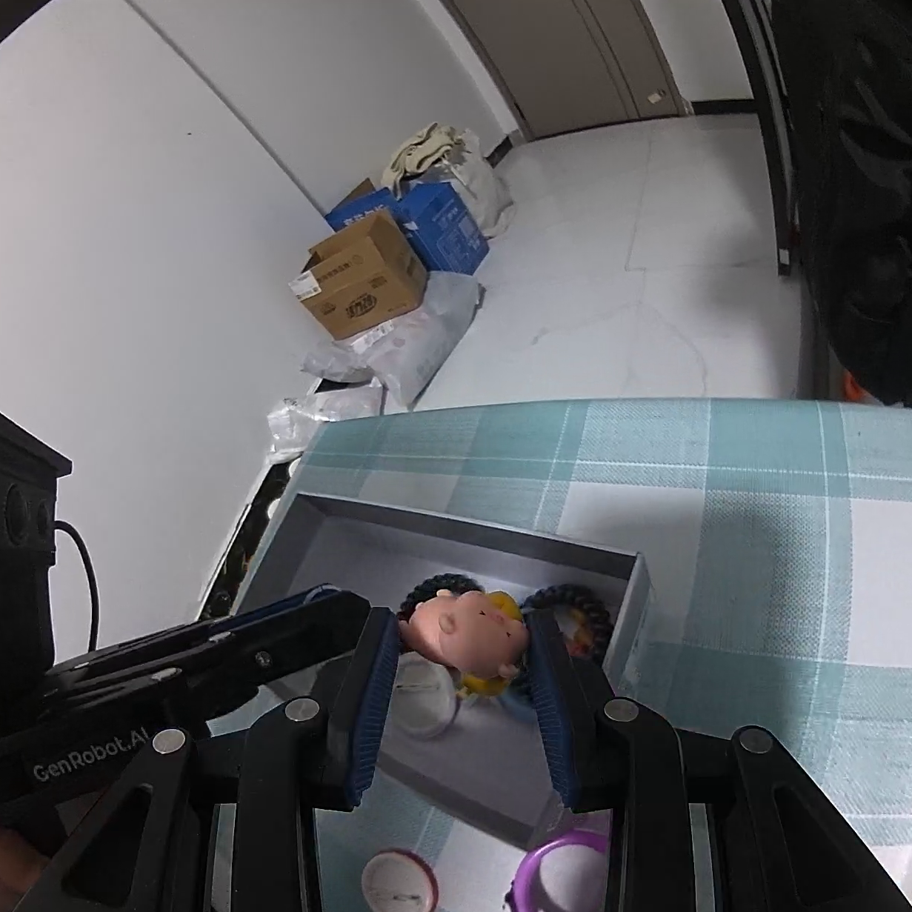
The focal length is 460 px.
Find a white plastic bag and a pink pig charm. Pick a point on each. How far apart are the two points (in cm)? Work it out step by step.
White plastic bag: at (293, 424), depth ≈ 101.5 cm
Pink pig charm: at (466, 631), depth ≈ 10.7 cm
Offset across the image ≈ 45.8 cm
Depth offset = 101.5 - 10.7 = 90.8 cm
Distance = √(offset across the image² + depth offset²) = √(45.8² + 90.8²) = 101.7 cm
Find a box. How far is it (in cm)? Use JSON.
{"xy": [363, 276], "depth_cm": 93.5}
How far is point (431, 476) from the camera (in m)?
0.282
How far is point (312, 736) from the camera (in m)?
0.070
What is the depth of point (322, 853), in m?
0.180
